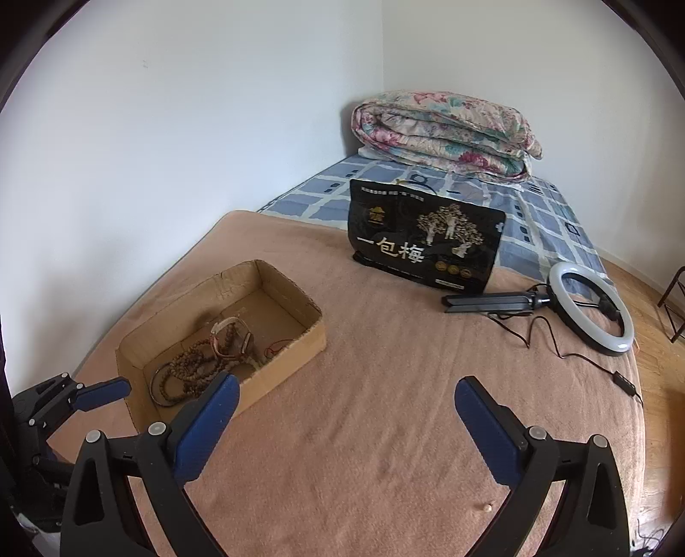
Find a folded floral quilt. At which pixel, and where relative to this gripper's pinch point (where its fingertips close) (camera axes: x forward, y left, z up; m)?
(445,133), offset (0.659, -0.374, 0.649)

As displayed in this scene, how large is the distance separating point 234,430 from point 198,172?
0.51 m

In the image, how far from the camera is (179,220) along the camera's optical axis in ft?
1.53

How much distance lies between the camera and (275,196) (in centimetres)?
73.2

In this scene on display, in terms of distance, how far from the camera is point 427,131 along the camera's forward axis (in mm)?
815

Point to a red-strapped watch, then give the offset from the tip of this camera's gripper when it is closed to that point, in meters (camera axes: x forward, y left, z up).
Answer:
[231, 336], offset (0.205, 0.156, -0.017)

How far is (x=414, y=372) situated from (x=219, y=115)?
25.06 inches

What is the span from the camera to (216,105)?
0.42 metres

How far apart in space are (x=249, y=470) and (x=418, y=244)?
14.62 inches

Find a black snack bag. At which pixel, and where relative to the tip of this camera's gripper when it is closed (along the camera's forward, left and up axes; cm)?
(423, 241), offset (24.5, -11.6, 12.0)

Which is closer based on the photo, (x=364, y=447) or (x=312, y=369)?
(x=364, y=447)

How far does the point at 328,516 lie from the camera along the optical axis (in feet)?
0.63

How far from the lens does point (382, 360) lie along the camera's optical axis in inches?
12.70

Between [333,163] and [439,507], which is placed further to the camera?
[333,163]

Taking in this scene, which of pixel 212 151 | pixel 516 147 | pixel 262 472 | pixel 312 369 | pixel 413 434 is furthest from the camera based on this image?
pixel 516 147

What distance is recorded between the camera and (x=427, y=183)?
30.47 inches

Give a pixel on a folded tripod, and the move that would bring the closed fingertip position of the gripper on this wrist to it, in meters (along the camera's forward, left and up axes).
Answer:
[492,303], offset (0.230, -0.226, 0.028)

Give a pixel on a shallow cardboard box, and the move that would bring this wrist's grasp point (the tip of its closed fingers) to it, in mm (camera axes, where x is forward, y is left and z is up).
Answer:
(317, 332), offset (169, 32, -3)

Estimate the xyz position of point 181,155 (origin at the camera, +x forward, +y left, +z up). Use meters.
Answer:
(0.405, 0.333, 0.291)

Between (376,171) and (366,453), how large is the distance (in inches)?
34.43

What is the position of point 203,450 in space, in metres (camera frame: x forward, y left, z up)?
(0.071, 0.049, -0.053)

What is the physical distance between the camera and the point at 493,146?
2.393ft
